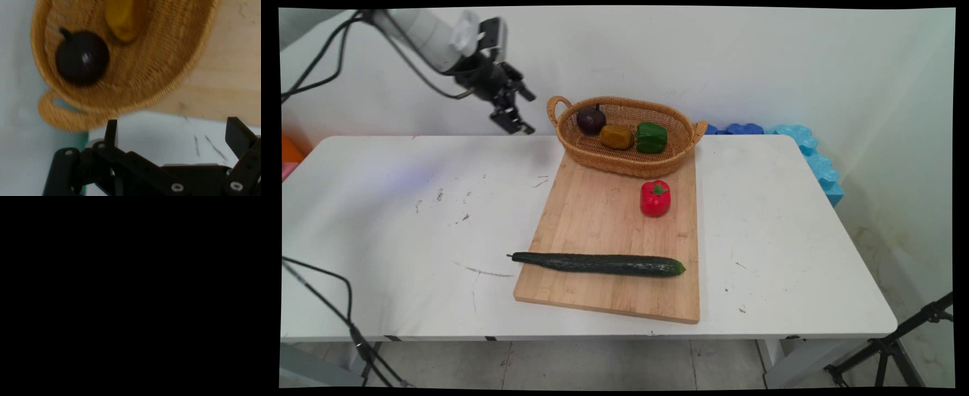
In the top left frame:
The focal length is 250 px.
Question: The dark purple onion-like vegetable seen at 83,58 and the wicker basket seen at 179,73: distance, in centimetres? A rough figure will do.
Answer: 14 cm.

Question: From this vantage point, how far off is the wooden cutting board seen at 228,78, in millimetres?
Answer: 341 mm.

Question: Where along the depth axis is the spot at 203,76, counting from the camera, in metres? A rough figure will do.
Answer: 0.35 m.

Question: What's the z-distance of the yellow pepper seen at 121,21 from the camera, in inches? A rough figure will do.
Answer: 14 in.

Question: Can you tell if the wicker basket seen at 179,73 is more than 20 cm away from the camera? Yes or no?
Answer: Yes.

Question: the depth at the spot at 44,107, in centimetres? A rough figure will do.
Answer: 36 cm.

